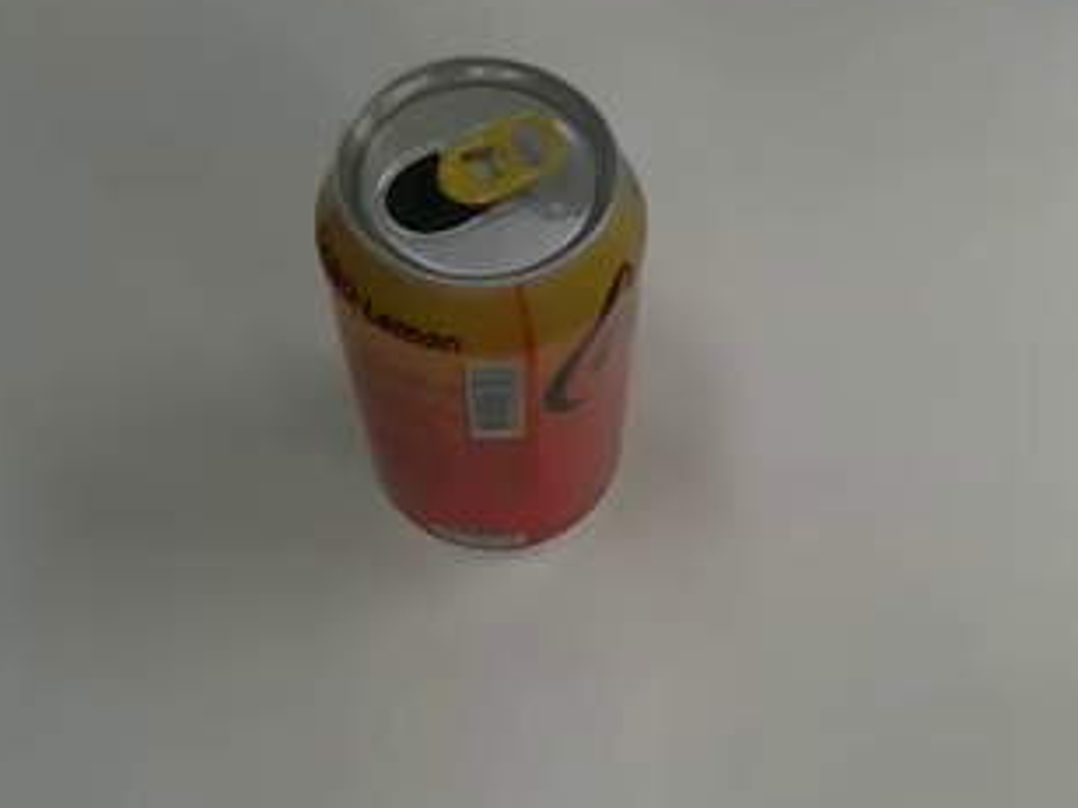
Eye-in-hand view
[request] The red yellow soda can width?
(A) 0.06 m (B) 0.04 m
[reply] A
